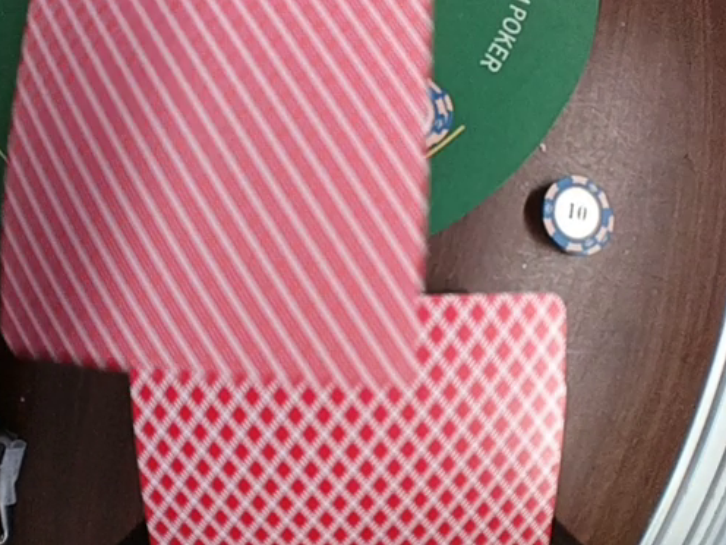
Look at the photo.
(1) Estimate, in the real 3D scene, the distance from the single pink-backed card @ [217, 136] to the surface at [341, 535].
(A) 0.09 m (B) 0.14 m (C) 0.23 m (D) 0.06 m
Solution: (D)
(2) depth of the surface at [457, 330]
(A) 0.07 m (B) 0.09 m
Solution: (A)
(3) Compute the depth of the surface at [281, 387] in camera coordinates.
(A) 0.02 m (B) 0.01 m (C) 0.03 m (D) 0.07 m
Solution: (D)
